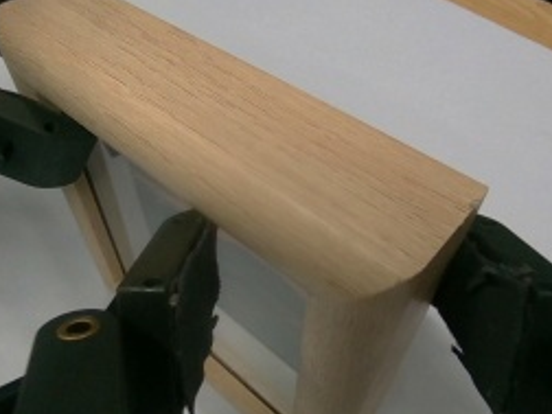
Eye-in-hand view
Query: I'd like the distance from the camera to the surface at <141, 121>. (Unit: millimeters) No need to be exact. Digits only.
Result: 103
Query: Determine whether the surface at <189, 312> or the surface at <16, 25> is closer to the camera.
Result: surface at <189, 312>
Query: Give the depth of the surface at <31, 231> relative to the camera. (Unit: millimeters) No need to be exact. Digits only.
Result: 228
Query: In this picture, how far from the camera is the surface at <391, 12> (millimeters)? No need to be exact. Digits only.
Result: 352
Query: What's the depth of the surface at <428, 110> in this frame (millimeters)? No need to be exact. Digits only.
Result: 280
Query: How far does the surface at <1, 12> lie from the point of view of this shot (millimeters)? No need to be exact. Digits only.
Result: 124
